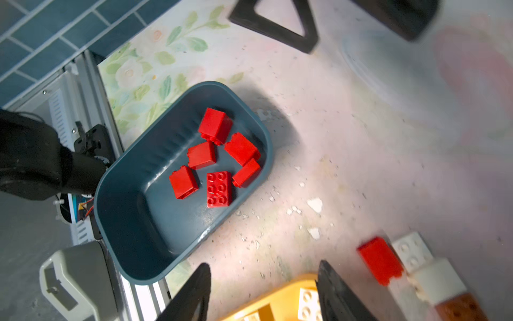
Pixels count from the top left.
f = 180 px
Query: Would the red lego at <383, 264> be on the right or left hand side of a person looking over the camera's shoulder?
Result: Right
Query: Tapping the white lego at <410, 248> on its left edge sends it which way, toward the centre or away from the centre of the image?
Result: Away from the centre
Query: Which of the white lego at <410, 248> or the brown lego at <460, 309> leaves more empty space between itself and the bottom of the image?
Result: The white lego
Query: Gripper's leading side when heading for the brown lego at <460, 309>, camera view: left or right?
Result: Right
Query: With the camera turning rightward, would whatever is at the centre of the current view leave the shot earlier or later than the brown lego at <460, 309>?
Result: Earlier
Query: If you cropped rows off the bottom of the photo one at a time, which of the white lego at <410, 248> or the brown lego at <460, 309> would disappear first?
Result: The brown lego
